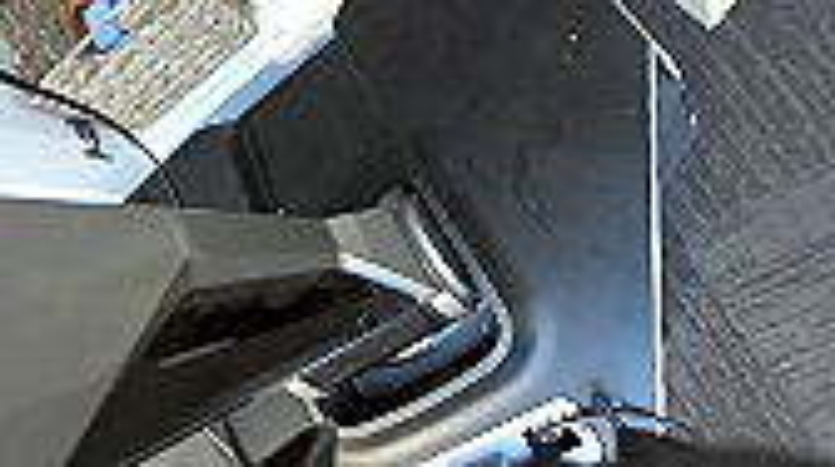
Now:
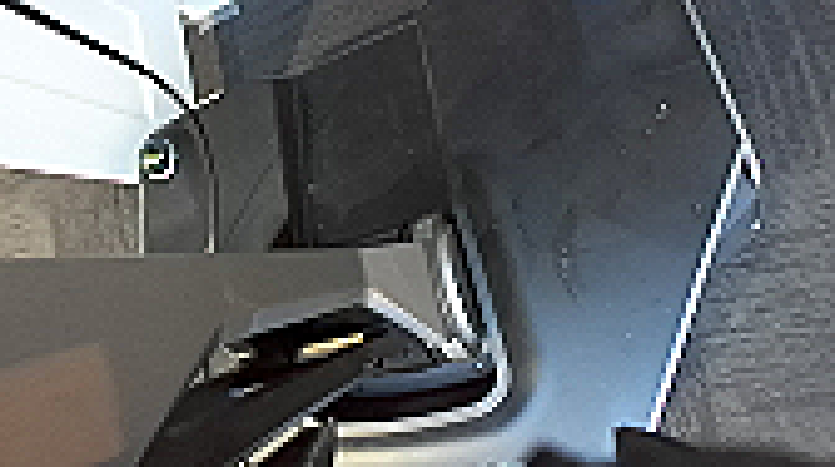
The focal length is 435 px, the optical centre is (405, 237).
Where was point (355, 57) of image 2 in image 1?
[287, 85]
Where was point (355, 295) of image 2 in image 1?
[330, 259]
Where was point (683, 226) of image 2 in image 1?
[623, 131]
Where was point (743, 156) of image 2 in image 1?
[655, 55]
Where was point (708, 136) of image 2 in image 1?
[618, 47]
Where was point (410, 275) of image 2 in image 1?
[381, 237]
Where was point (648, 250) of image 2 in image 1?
[600, 164]
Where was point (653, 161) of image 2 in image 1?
[579, 84]
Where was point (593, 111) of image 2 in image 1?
[513, 59]
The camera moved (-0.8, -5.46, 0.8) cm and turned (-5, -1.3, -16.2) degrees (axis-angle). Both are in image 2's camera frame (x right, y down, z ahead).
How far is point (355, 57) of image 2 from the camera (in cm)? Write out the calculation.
In image 1: (287, 85)
Lens distortion: small
Corrected for the turn = (287, 85) rotated by (5, 1.3, 16.2) degrees = (347, 15)
Shift in y = 15 - 57 = -42 px
Pixels from centre = 15 - 237 = -222 px
Depth = (focal length · move down - pixels from centre · move ahead) / shift = (435 · (-5.46) - (-222) · 0.8) / (-42) = (-2375.1 - (-177.6)) / (-42) = -2197.5 / (-42) = 52.3 cm
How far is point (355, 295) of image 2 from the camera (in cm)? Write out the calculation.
In image 1: (330, 259)
Lens distortion: small
Corrected for the turn = (330, 259) rotated by (5, 1.3, 16.2) degrees = (342, 201)
Shift in y = 201 - 295 = -94 px
Pixels from centre = 201 - 237 = -36 px
Depth = (focal length · move down - pixels from centre · move ahead) / shift = (435 · (-5.46) - (-36) · 0.8) / (-94) = (-2375.1 - (-28.8)) / (-94) = -2346.3 / (-94) = 25.0 cm
